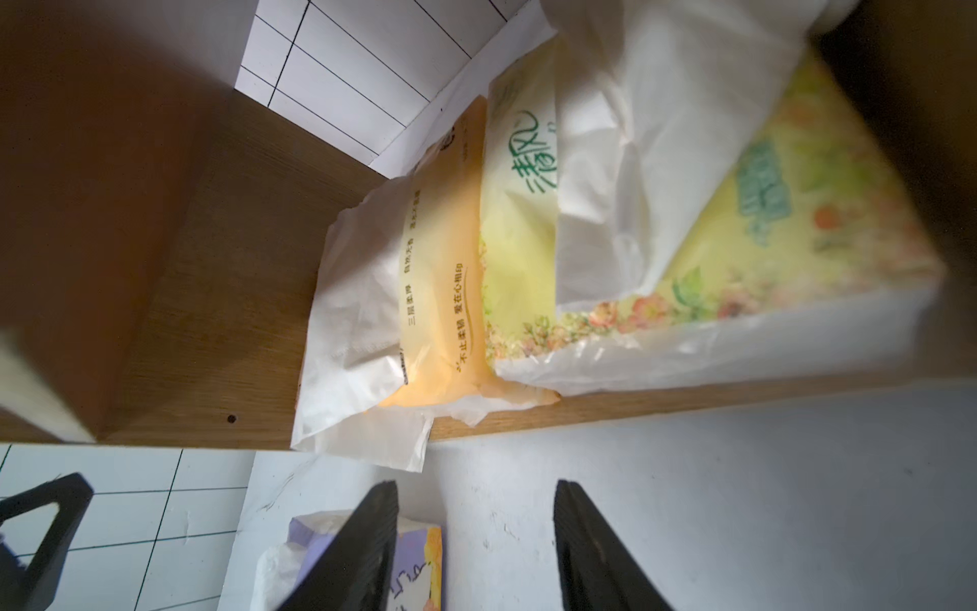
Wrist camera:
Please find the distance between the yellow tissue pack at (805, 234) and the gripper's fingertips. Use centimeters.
Roughly 9.1 cm.

